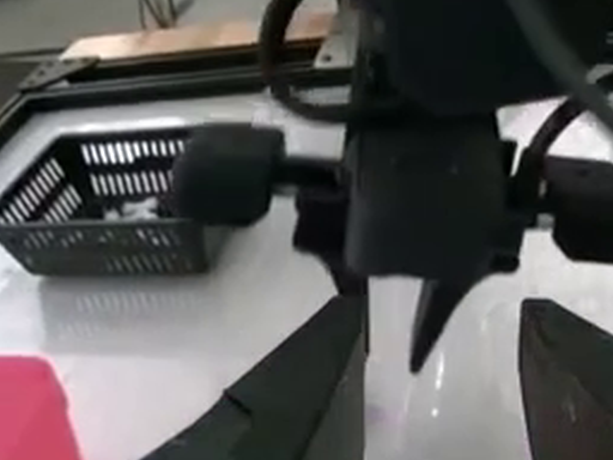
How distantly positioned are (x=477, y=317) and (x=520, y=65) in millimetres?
237

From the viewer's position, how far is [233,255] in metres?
0.51

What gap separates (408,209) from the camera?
0.24 meters

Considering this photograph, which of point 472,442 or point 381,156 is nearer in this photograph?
point 381,156

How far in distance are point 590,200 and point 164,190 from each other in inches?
13.82

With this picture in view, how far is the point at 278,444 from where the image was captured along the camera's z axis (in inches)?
2.59

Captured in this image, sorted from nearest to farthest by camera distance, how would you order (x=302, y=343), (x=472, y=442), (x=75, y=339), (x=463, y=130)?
(x=302, y=343) < (x=463, y=130) < (x=472, y=442) < (x=75, y=339)

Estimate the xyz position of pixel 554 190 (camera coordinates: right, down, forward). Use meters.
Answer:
(0.098, -0.016, 0.297)

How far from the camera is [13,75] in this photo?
3.12 metres

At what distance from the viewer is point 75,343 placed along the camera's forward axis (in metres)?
0.47

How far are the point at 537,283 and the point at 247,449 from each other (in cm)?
38.1

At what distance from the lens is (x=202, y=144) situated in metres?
0.31

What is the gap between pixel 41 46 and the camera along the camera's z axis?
10.857ft

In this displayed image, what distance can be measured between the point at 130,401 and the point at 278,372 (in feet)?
1.19

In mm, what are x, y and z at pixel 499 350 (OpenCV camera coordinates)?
(99, 61, 391)

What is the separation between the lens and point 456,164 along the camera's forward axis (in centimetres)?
23.7

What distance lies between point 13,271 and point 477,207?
397 mm

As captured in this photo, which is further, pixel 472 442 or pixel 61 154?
pixel 61 154

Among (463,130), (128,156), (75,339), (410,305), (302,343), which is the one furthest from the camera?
(128,156)

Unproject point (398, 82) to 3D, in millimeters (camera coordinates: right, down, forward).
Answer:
(25, -39, 201)

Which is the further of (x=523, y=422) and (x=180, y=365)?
(x=180, y=365)

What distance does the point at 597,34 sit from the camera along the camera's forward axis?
19.1 centimetres

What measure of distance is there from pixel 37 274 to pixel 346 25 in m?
0.36
